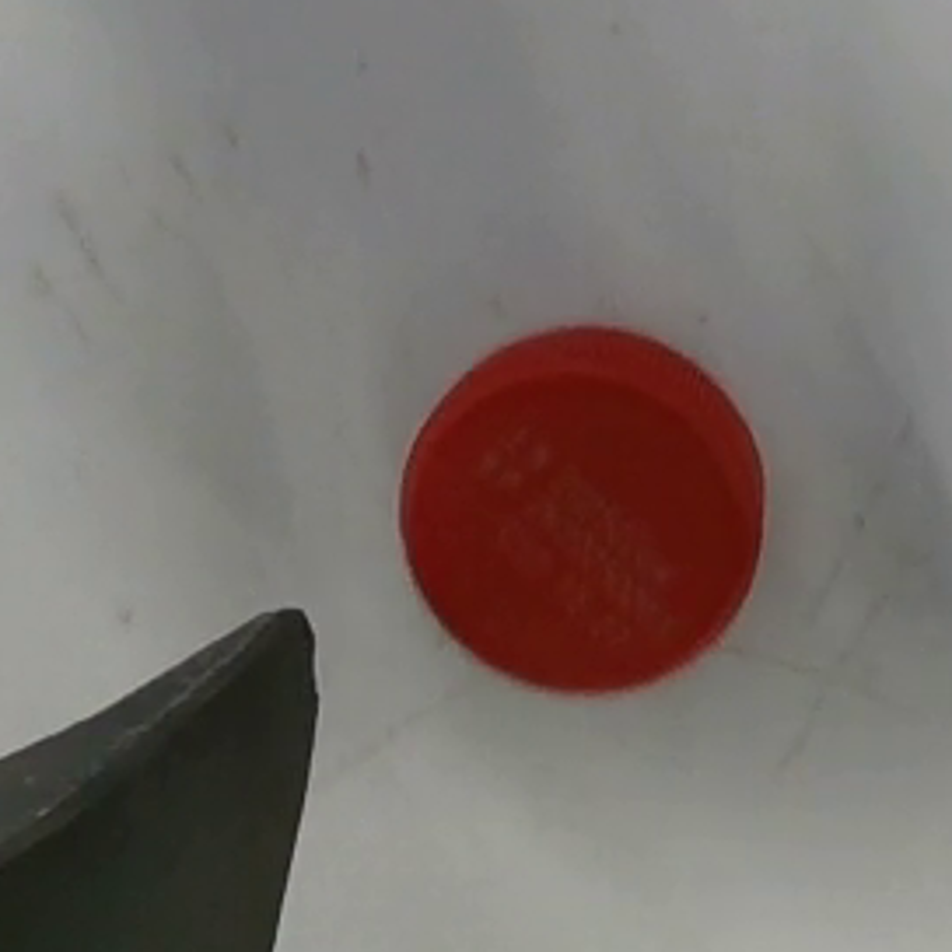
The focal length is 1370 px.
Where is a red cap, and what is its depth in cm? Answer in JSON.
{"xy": [582, 498], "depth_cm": 14.4}
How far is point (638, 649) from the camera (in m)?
0.149
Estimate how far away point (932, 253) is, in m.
0.144
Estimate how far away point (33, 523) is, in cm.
16.1
